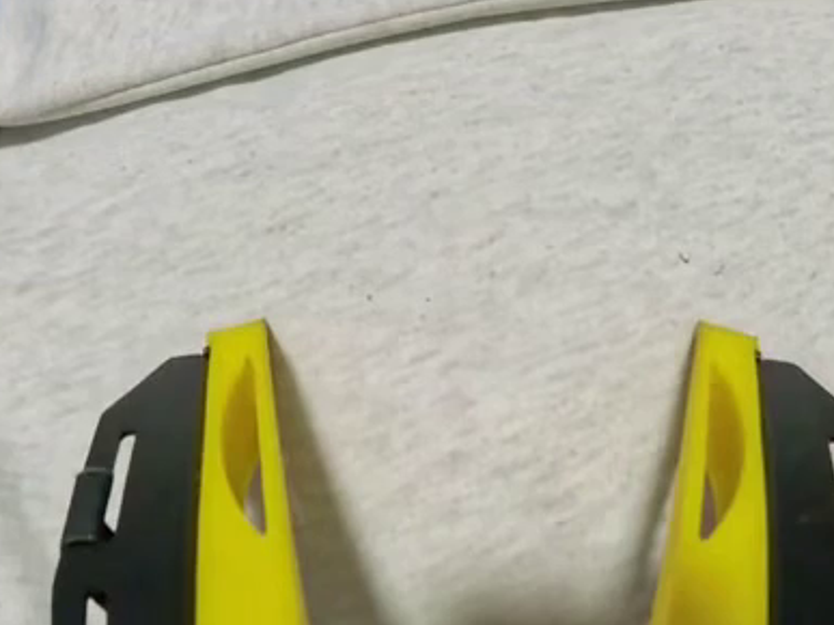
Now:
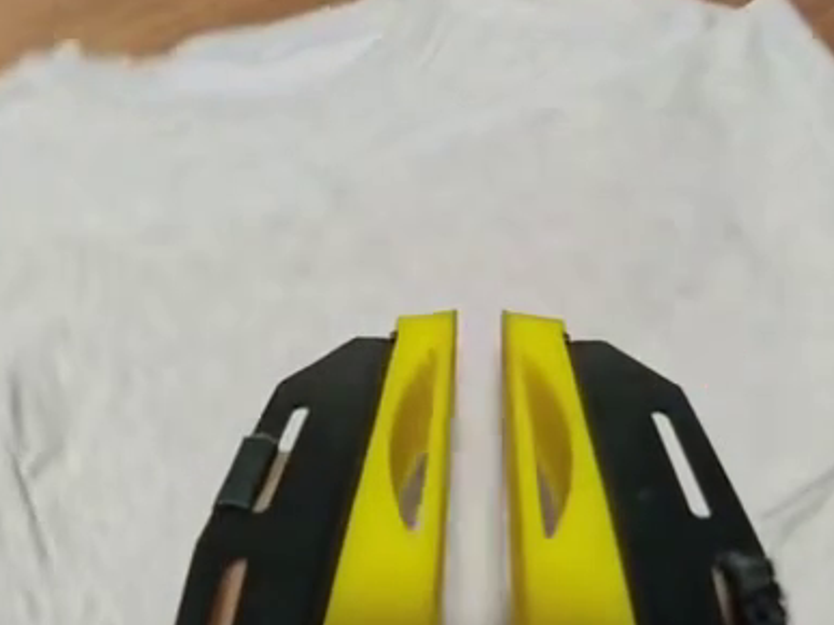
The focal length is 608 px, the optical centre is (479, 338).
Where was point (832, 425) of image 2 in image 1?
out of view
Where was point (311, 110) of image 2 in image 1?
out of view
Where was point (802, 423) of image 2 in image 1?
out of view
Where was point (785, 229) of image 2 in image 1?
out of view
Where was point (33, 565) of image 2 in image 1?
out of view
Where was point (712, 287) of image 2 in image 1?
out of view
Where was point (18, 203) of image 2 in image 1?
out of view
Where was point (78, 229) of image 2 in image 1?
out of view
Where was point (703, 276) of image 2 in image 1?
out of view
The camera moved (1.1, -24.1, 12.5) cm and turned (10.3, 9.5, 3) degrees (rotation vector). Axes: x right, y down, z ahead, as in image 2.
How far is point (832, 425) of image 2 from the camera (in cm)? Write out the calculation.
Match in image 1: out of view, so can't triangulate
Depth by eye ≈ 24.1 cm
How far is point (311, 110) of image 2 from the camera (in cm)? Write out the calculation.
Match in image 1: out of view, so can't triangulate
Depth by eye ≈ 31.9 cm
